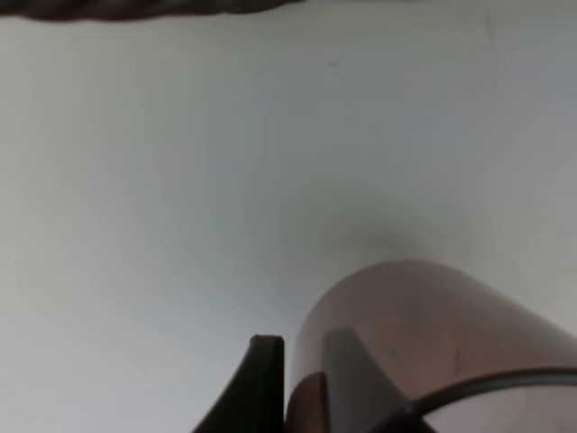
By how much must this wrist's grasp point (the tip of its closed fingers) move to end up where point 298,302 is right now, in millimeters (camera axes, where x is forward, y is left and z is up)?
(53, 2, 3)

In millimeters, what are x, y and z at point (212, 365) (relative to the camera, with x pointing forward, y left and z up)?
(181, 27, -48)

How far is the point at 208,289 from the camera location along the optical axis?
176 mm

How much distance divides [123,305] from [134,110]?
0.062m

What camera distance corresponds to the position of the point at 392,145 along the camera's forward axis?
167 millimetres

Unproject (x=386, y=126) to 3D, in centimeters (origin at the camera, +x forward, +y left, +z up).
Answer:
(16.6, -2.8, 2.8)

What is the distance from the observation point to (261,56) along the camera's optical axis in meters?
0.163

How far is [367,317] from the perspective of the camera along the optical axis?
0.171 meters

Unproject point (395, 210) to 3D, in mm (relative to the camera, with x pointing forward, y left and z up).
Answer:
(171, -32, 3)

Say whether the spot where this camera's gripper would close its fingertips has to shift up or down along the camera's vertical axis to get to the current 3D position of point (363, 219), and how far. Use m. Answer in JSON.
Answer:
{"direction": "up", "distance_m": 0.030}

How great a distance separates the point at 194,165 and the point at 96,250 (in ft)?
0.137

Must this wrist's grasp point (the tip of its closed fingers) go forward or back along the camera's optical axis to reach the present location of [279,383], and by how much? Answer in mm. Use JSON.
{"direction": "back", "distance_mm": 28}

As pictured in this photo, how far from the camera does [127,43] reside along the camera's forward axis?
0.163 metres

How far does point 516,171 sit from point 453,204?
0.021 m

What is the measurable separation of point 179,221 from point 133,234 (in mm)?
15

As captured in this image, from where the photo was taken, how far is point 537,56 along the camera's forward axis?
0.161m

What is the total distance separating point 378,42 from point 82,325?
0.128 m

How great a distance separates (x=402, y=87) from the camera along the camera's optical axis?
0.537ft

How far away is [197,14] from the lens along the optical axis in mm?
159

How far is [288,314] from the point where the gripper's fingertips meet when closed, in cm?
5.4

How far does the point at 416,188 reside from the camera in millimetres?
169

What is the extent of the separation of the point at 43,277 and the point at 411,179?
121 millimetres
